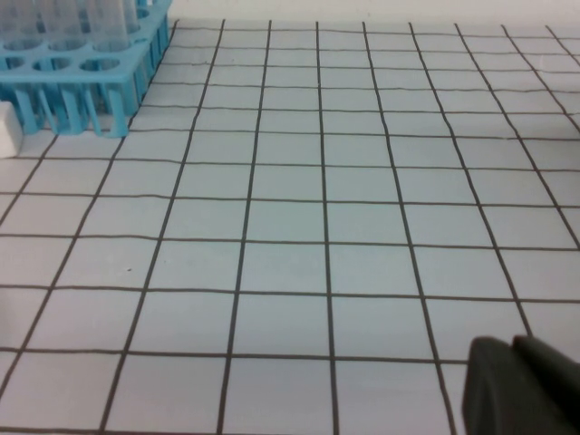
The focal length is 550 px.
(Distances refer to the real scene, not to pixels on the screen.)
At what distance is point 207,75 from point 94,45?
104mm

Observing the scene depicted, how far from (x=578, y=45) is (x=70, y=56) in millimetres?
449

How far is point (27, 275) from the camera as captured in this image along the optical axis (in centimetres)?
28.3

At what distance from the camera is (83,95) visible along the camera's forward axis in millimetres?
365

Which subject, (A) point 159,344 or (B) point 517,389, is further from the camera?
(A) point 159,344

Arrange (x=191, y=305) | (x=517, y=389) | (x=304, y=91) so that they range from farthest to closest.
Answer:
(x=304, y=91) > (x=191, y=305) > (x=517, y=389)

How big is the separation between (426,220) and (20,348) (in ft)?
0.735

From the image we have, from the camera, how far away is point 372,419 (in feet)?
0.748

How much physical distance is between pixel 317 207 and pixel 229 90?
0.517 feet

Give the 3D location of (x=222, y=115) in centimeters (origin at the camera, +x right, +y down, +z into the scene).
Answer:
(-4.5, -8.2, 40.8)

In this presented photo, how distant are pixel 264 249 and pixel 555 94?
295mm

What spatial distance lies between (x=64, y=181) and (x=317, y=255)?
16.6 cm

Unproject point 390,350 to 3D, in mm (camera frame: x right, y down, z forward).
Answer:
(49, 58, 254)

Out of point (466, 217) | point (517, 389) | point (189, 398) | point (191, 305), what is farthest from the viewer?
point (466, 217)

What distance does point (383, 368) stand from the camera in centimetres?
24.6

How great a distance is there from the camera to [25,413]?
0.741 feet

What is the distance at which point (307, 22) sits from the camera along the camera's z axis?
1.785ft

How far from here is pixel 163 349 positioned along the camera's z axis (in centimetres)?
25.1

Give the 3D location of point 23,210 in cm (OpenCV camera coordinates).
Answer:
(-15.1, -0.9, 32.1)

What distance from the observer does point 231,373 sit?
24.2 centimetres

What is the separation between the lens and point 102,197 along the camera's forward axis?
0.332m

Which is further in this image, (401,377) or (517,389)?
(401,377)

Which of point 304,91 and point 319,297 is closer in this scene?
point 319,297
